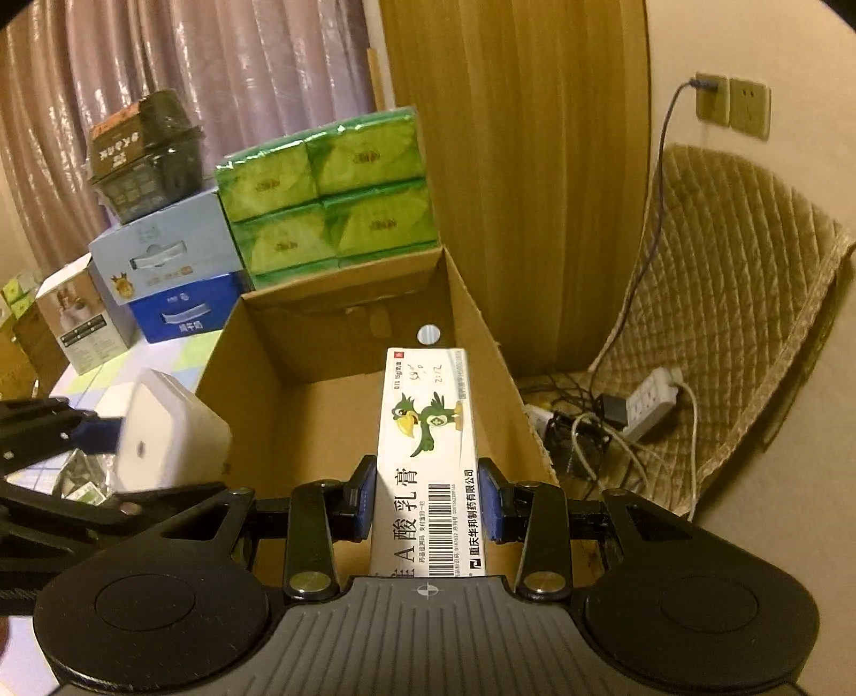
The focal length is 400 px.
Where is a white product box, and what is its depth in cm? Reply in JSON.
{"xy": [426, 528], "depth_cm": 11.8}
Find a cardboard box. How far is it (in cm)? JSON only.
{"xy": [180, 245], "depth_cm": 47.9}
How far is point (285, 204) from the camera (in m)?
0.450
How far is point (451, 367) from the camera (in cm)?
16.7
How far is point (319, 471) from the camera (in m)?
0.354
